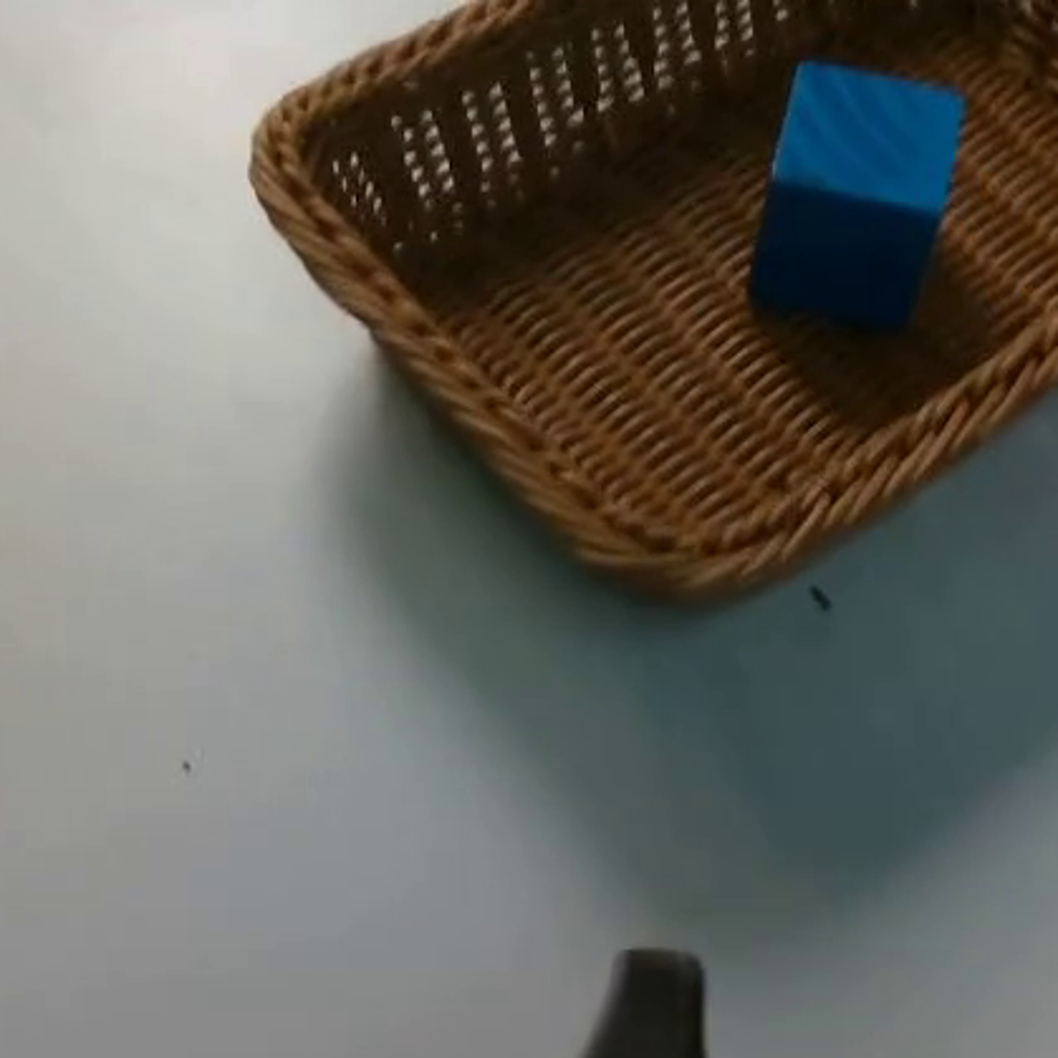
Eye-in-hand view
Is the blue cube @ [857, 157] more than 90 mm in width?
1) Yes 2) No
2
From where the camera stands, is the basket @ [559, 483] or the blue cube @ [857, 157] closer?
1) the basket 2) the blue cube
1
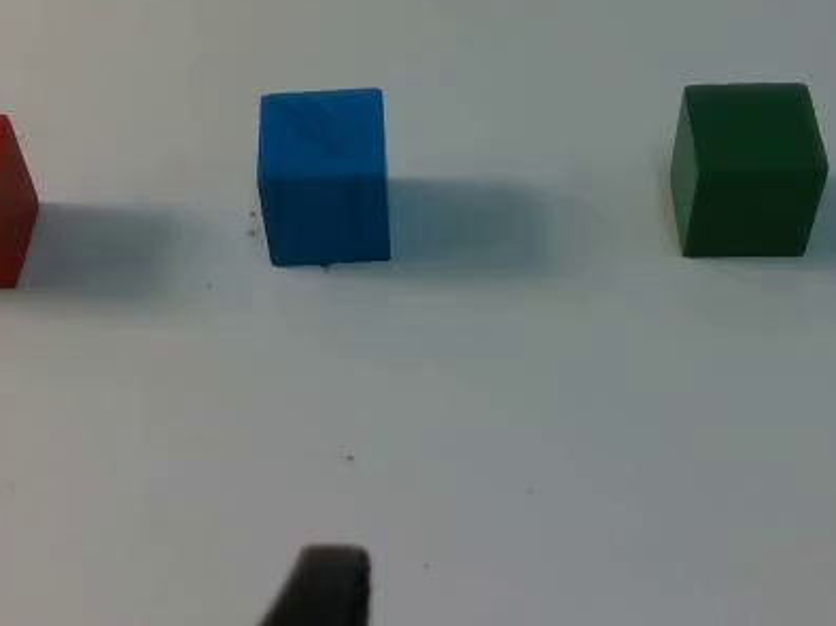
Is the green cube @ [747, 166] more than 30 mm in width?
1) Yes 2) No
1
